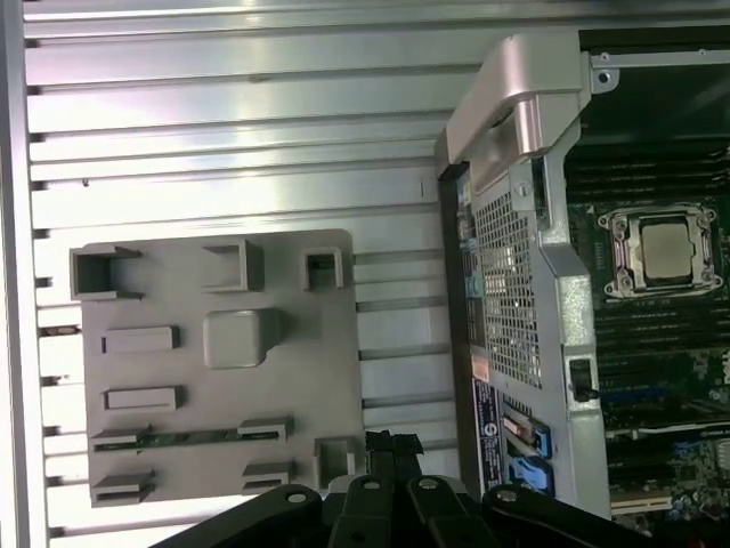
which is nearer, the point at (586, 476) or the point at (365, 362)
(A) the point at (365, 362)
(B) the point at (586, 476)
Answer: (B) the point at (586, 476)
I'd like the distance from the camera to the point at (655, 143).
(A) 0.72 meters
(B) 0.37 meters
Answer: (B) 0.37 meters
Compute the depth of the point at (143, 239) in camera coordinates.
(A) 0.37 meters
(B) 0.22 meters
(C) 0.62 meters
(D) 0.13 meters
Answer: (A) 0.37 meters
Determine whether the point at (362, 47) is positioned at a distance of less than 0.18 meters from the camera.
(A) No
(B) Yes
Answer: (A) No
